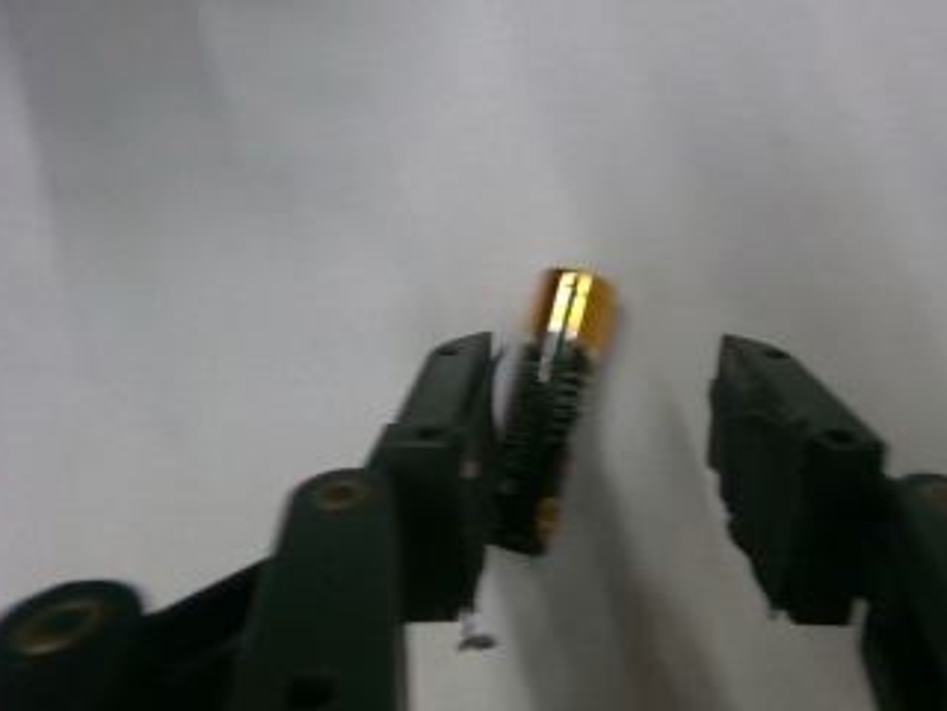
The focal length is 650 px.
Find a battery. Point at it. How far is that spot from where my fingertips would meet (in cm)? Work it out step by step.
Where the fingertips would meet: pixel (591, 392), depth ≈ 11.2 cm
Battery: pixel (557, 389), depth ≈ 11.1 cm
Forward = object depth - fingertip depth = 11.1 - 11.2 = -0.1 cm
Right of the fingertips ≈ -0.6 cm
Down from the fingertips ≈ -0.1 cm
Total distance = sqrt(forward^2 + right^2 + down^2) = sqrt((-0.1)^2 + (-0.6)^2 + (-0.1)^2) = 0.6 cm
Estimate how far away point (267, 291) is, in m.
0.130
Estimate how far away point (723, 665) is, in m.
0.115
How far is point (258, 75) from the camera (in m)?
0.138
